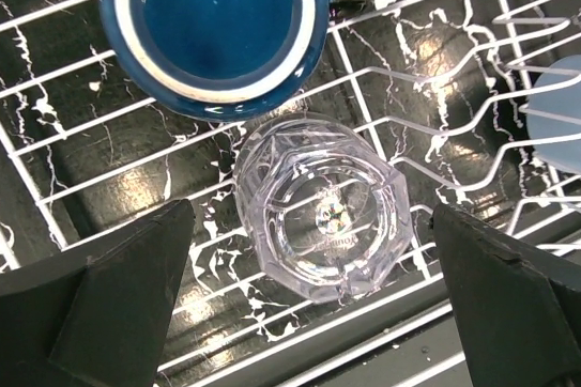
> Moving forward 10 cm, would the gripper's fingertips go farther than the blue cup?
yes
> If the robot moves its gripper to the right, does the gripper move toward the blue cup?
no
